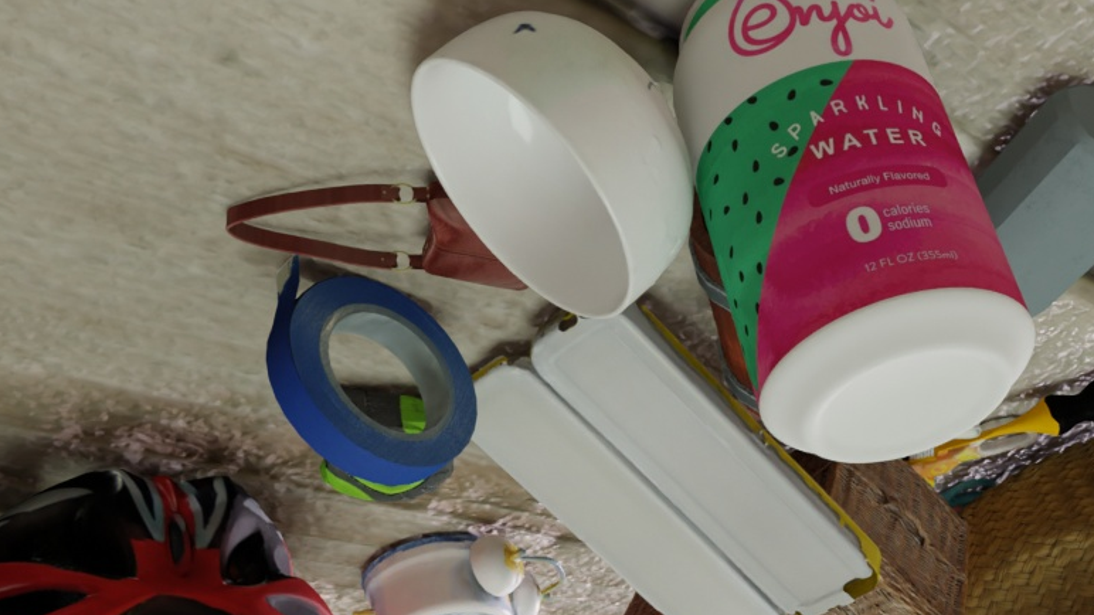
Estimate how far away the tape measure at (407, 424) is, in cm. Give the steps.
Edge pixels: (318, 467), (453, 467)
Physical span: about 6.6 cm
Span in pixels = 453 - 318 = 135 px
Focal length: about 1300 px
Distance from the camera = focal length * physical span / span in pixels = 1300 * 6.6 / 135 = 63.6 cm
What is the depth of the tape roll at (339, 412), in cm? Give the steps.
Edge pixels: (356, 275), (357, 487)
Physical span: about 8.8 cm
Span in pixels = sqrt((357 - 356)^2 + (487 - 275)^2) = 212 px
Distance from the camera = focal length * physical span / span in pixels = 1300 * 8.8 / 212 = 54.0 cm
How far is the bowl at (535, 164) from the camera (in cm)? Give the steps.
Edge pixels: (461, 32), (648, 289)
Physical span: about 10.9 cm
Span in pixels = sqrt((648 - 461)^2 + (289 - 32)^2) = 318 px
Distance from the camera = focal length * physical span / span in pixels = 1300 * 10.9 / 318 = 44.6 cm
